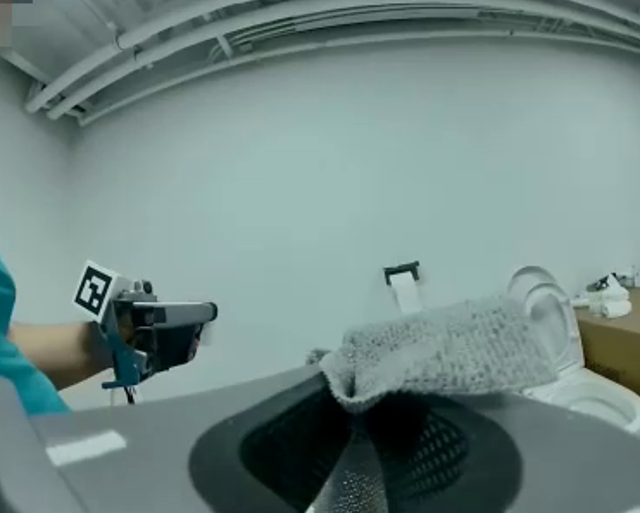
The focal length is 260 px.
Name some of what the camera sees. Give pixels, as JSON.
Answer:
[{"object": "cloth", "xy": [449, 346]}]

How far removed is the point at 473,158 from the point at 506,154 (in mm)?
229

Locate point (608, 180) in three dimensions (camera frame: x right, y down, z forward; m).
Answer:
(1.943, -0.496, 1.077)

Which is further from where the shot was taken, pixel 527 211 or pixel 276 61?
pixel 276 61

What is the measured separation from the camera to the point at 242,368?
1.432 m

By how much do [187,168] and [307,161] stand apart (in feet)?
2.657

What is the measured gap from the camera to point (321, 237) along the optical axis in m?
1.406

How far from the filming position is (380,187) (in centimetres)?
136.7

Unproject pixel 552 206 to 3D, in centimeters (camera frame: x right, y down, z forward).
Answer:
(138.6, -28.6, 116.5)

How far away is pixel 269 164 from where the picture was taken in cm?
149.5

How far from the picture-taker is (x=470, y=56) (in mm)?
1288

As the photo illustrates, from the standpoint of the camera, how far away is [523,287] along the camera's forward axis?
96.9 cm

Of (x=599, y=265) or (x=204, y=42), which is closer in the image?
(x=599, y=265)

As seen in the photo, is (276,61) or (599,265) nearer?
(599,265)

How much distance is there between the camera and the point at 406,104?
1.360 m

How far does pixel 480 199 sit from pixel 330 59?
51.95 inches

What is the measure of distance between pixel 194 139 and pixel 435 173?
1.559 meters

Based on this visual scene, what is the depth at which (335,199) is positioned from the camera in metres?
1.408
